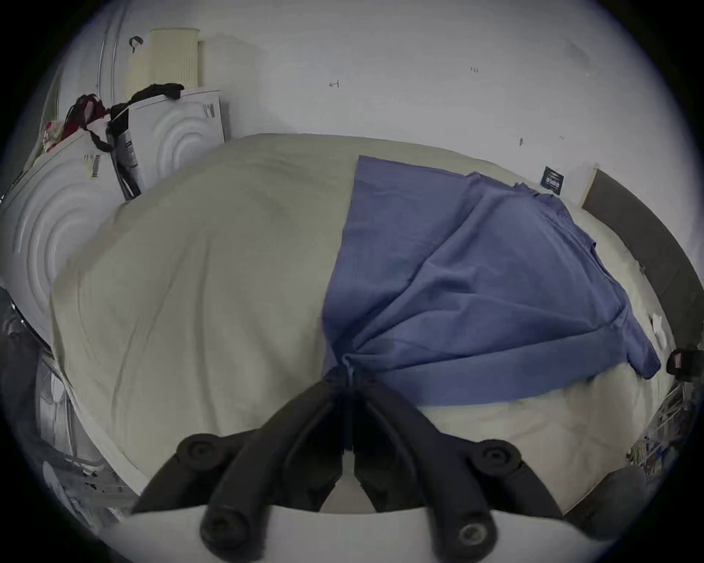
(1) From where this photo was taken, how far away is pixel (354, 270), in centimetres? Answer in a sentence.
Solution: From the viewpoint of this photo, pixel (354, 270) is 17.1 cm away.
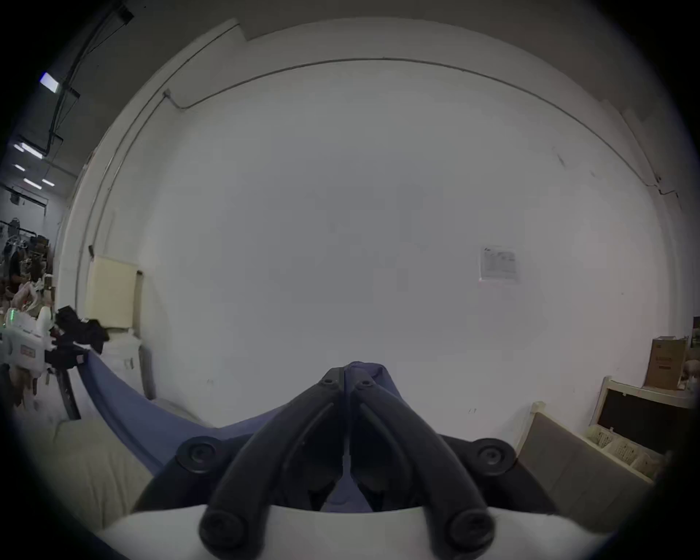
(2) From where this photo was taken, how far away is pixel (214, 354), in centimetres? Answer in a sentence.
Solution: From the viewpoint of this photo, pixel (214, 354) is 82.7 cm away.
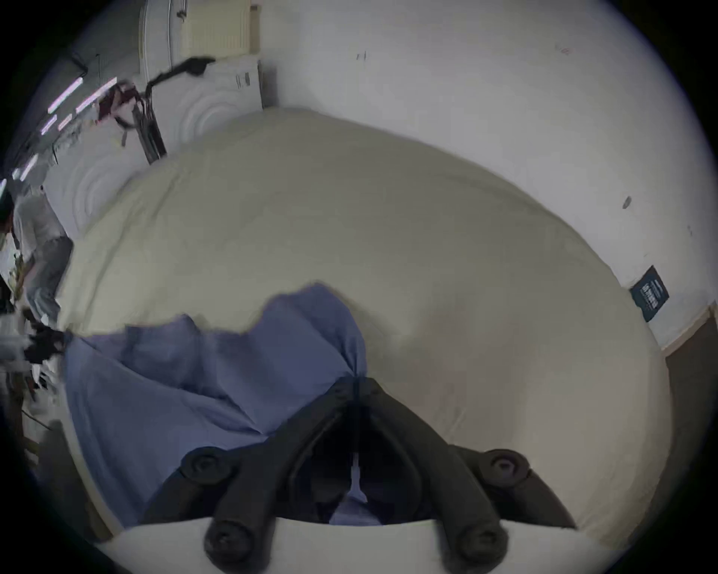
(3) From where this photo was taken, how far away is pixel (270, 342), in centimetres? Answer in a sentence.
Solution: From the viewpoint of this photo, pixel (270, 342) is 16.4 cm away.
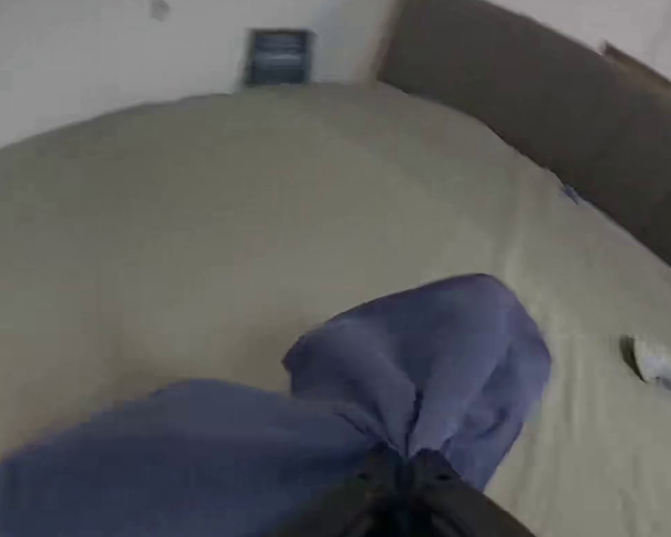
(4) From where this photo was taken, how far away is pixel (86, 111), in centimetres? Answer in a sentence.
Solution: From the viewpoint of this photo, pixel (86, 111) is 60.0 cm away.
